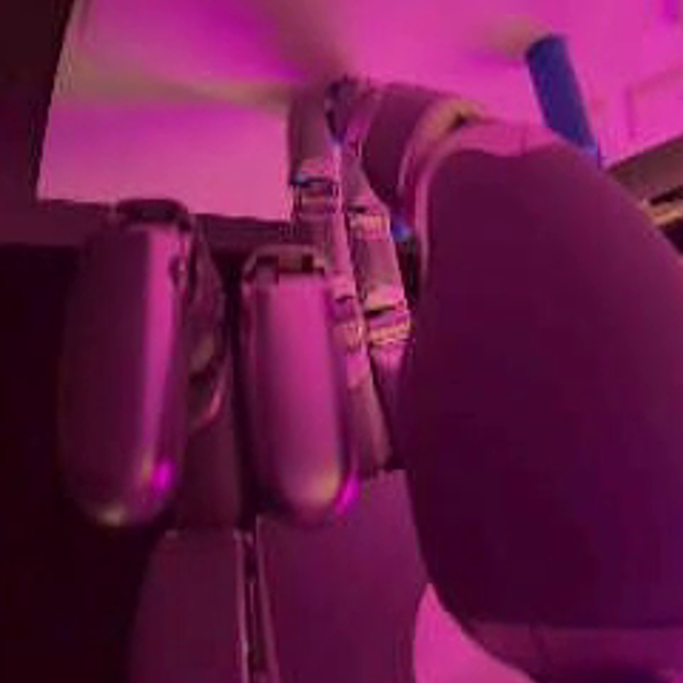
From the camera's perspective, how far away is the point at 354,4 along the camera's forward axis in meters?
0.092

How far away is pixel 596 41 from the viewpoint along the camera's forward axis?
11.1 cm

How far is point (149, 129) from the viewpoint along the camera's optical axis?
0.421 ft

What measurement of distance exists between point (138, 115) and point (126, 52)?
0.097 feet

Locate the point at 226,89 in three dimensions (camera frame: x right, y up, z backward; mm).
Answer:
(-43, 65, -117)

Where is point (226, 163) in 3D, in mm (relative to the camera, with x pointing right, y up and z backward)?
(-56, 62, -168)

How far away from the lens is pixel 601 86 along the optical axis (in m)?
0.144

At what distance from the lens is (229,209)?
216 mm

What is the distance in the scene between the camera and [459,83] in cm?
13.5

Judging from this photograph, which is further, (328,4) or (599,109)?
(599,109)

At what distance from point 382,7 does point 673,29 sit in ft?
0.457

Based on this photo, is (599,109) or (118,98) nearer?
(118,98)

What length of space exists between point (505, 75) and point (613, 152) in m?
0.184

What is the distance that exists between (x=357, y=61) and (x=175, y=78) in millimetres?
61

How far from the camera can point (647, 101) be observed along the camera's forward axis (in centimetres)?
15.2

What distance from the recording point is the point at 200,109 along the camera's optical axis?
0.409 feet

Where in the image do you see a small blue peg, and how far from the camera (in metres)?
(553, 89), 0.096 metres
